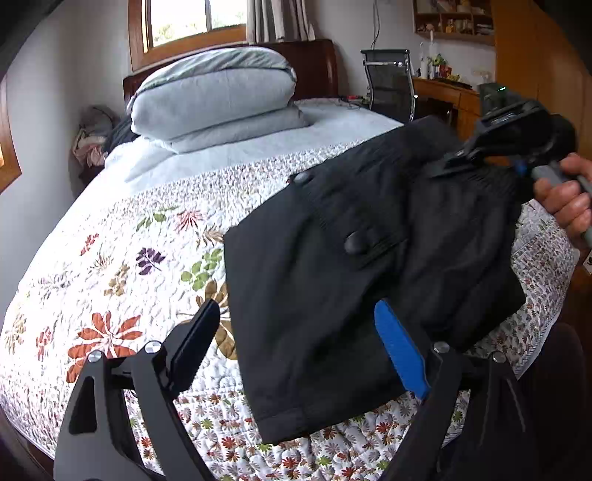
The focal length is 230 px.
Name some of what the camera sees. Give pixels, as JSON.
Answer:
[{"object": "pants", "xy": [369, 259]}]

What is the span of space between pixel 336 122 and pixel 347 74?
1.25 meters

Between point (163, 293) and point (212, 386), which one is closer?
point (212, 386)

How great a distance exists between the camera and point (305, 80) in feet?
5.24

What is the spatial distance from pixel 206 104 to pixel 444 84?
2.02 metres

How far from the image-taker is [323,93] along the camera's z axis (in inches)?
66.86

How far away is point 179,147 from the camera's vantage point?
776mm

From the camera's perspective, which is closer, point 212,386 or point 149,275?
point 212,386

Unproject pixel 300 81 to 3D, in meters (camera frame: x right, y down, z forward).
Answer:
(0.025, -1.398, 1.594)

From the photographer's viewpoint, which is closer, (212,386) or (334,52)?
(212,386)

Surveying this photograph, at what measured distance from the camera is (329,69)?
158.5 centimetres

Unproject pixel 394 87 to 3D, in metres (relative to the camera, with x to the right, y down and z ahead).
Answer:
(0.658, -1.059, 1.169)

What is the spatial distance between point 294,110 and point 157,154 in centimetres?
65.5

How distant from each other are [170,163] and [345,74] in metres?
1.93

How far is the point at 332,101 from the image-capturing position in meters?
1.60

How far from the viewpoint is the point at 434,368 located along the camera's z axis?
6.3 centimetres

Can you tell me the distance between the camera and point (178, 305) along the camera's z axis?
11.81 inches

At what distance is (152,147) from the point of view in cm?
75.7
